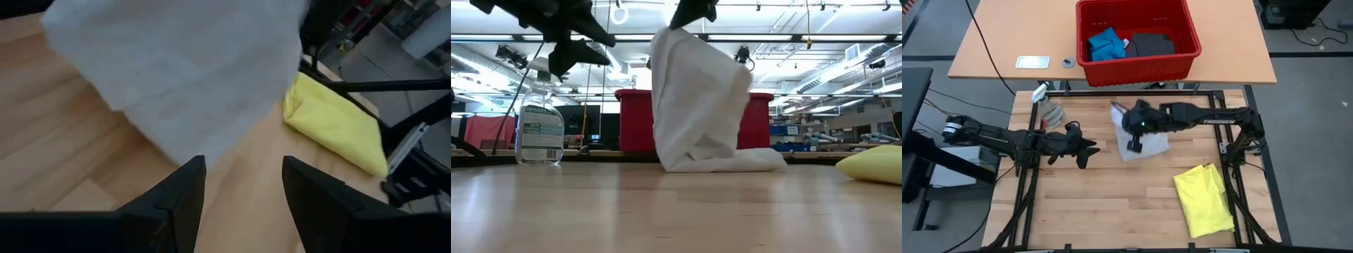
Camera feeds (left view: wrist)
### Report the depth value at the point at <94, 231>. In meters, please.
0.035 m

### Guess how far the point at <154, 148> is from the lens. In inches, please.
12.3 in

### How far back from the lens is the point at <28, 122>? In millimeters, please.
257 mm

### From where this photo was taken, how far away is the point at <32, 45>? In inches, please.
12.4 in

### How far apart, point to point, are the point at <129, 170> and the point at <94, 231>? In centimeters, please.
26.6 cm

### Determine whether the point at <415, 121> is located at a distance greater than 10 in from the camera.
Yes

